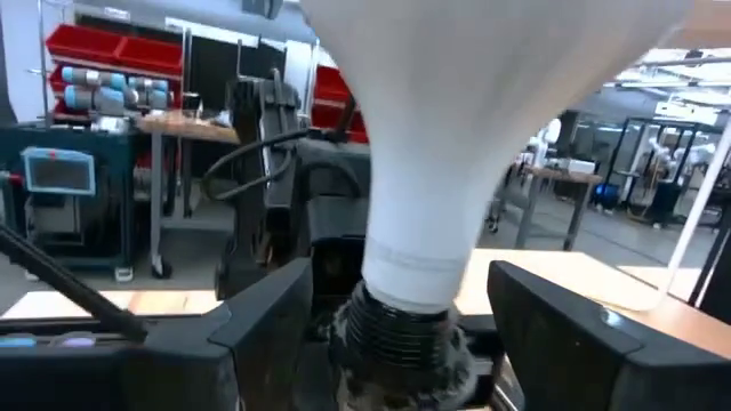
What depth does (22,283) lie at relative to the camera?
1867 mm

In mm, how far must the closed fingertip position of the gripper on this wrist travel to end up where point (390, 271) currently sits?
5

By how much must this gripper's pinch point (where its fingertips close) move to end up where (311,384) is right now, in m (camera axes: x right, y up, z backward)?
(-0.037, -0.064, -0.062)

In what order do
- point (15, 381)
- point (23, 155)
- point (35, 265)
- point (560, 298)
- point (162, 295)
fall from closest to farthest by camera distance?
1. point (15, 381)
2. point (560, 298)
3. point (35, 265)
4. point (162, 295)
5. point (23, 155)

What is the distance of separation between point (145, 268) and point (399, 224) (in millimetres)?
2545

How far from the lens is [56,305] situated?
59.9cm

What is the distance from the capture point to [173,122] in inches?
80.40

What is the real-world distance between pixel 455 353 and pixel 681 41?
0.977 meters

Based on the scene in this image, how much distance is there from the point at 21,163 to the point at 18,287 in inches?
24.75

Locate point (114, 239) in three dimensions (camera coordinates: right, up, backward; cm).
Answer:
(-149.0, -18.6, -214.6)

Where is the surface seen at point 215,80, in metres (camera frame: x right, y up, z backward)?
(-1.494, 1.245, -3.585)

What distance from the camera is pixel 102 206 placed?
2.063 m

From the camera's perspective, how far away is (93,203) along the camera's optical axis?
2046mm

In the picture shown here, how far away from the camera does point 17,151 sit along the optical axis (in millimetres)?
1857

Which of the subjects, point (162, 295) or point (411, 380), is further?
point (162, 295)

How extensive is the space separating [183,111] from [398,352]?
279.7cm

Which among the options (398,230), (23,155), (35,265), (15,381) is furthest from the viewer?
(23,155)

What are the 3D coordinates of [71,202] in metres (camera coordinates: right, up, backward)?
(-1.640, 0.027, -2.012)

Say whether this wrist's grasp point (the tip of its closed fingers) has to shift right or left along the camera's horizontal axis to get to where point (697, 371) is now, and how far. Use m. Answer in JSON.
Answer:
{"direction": "right", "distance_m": 0.031}

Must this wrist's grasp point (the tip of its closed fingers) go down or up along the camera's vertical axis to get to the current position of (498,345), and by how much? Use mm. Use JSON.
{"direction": "down", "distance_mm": 61}

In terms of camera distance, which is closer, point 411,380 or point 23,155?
point 411,380

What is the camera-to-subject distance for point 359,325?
0.384 feet

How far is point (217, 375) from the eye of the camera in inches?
2.00

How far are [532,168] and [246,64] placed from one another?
2.863 m

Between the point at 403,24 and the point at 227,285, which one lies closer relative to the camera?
the point at 403,24

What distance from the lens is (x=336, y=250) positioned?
201mm

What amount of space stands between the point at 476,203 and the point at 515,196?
3.686m
